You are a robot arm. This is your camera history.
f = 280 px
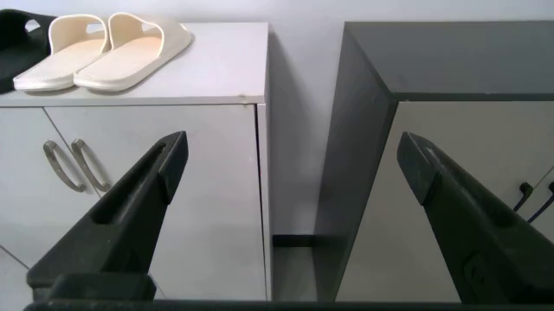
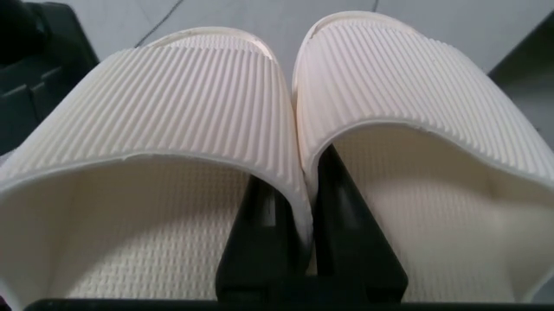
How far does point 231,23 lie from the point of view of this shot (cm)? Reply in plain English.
Along the camera's viewing axis, point 231,23 is 78.4 centimeters out.
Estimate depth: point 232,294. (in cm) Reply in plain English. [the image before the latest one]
Looking through the camera, point 232,294 is about 60.4 centimeters away.
